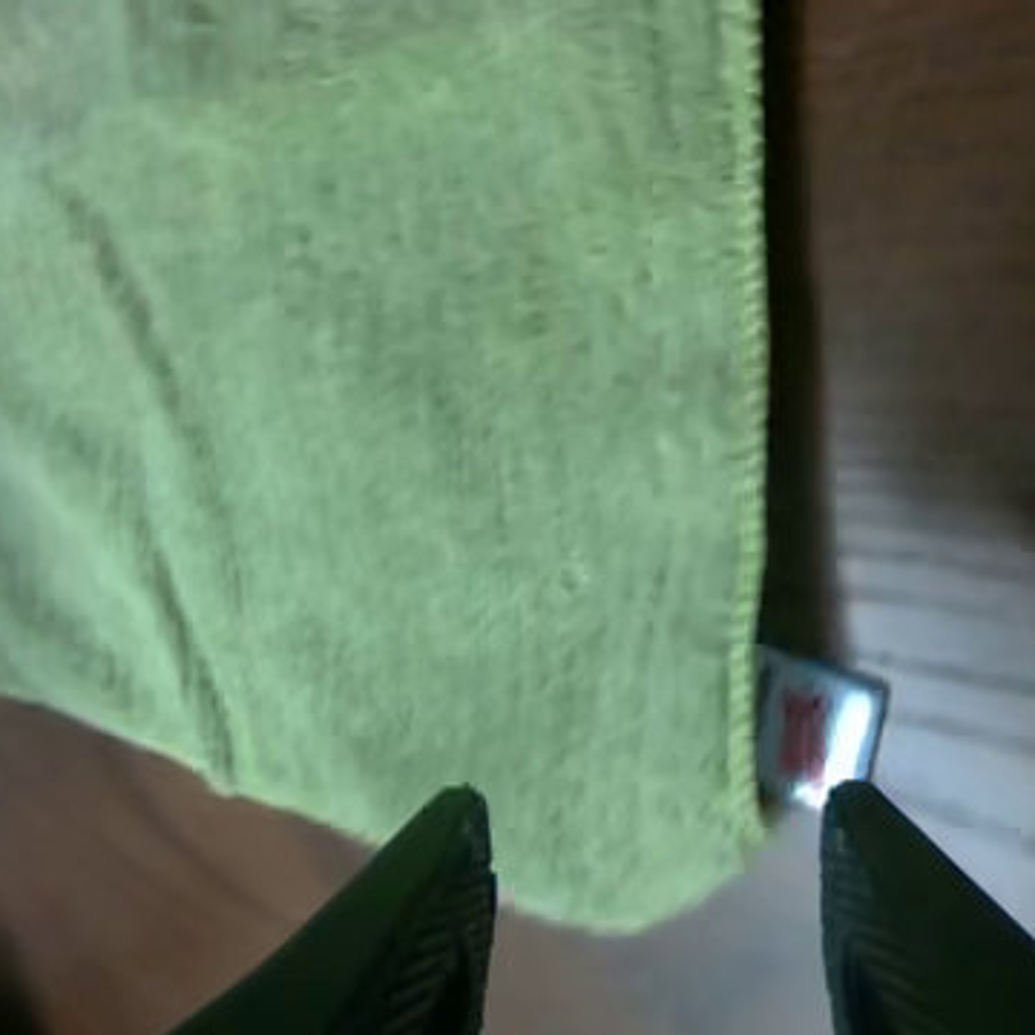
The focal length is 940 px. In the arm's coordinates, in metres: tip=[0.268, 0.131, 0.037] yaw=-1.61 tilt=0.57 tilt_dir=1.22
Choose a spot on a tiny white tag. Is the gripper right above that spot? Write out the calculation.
Tiny white tag: at (817, 717)
Going straight down, the gripper lands at: (829, 672)
Error right in the image: about -0.001 m
Error up in the image: about -0.008 m
Image right, in the arm's axes = (cos(yaw), sin(yaw)) = (cos(-1.61), sin(-1.61)) = (-0.039, -0.999)
Image up, in the arm's axes = (-sin(yaw), cos(yaw)) = (0.999, -0.039)
Move = error right * image right + error up * image up = -0.001 * (-0.039, -0.999) + (-0.008) * (0.999, -0.039) = (-0.008, 0.001) m
New position = tip + move = (0.268, 0.131) + (-0.008, 0.001) = (0.260, 0.132) m
Distance to move = sqrt((-0.008)^2 + 0.001^2) = 0.008 m
Lined up (within 0.02 m)? 0.008 < 0.02, so yes
